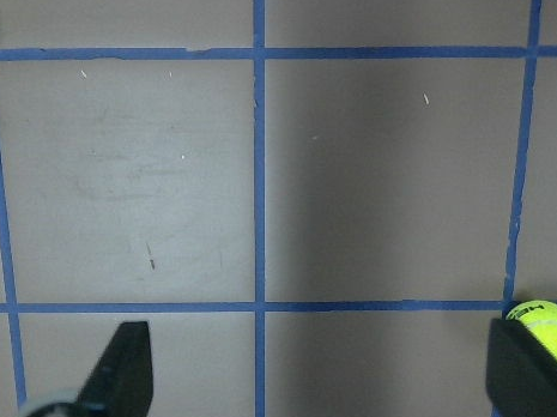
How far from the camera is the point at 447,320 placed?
21.64 inches

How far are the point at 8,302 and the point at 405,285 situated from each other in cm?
38.2

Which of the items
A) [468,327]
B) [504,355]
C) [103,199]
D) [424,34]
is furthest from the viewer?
[468,327]

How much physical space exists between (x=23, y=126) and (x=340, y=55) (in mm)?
290

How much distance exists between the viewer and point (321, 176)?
0.51 meters

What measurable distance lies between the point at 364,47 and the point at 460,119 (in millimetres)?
108

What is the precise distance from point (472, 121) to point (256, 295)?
257 millimetres

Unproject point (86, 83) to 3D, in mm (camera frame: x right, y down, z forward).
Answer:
(-169, -111, 491)

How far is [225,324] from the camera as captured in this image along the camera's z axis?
1.801 ft

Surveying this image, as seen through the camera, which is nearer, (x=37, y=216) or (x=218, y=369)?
(x=37, y=216)

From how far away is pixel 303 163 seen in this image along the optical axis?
20.10 inches

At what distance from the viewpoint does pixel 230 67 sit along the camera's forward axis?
48.9cm

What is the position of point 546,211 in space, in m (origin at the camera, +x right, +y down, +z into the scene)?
(0.251, 0.003, 0.523)

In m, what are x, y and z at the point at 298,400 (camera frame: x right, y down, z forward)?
(0.021, 0.194, 0.570)

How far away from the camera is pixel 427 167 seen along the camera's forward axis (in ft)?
1.68

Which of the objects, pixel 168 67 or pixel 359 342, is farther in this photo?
pixel 359 342

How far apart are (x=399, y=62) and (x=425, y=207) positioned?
0.443 ft

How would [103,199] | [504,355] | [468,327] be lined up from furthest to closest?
1. [468,327]
2. [103,199]
3. [504,355]

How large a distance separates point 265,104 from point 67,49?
0.585ft

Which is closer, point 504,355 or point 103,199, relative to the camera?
point 504,355

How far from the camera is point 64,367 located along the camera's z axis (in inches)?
22.02

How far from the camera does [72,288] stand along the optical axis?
0.54m

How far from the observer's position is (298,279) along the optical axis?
53.8 centimetres
